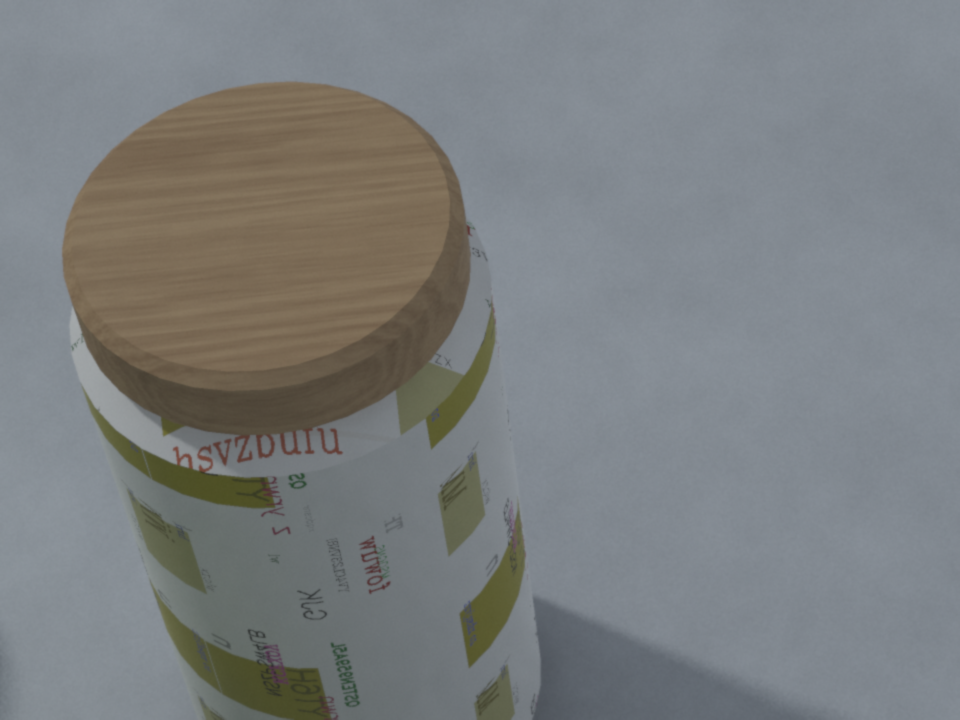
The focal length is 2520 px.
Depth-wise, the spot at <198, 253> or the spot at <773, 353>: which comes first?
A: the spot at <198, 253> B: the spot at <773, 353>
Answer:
A
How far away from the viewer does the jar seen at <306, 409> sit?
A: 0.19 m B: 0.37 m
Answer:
B
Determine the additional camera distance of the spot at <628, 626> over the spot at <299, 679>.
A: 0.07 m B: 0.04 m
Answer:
A
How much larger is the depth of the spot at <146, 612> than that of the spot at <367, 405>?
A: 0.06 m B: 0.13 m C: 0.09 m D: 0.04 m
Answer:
B
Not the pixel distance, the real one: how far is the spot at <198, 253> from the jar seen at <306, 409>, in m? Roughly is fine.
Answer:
0.03 m.
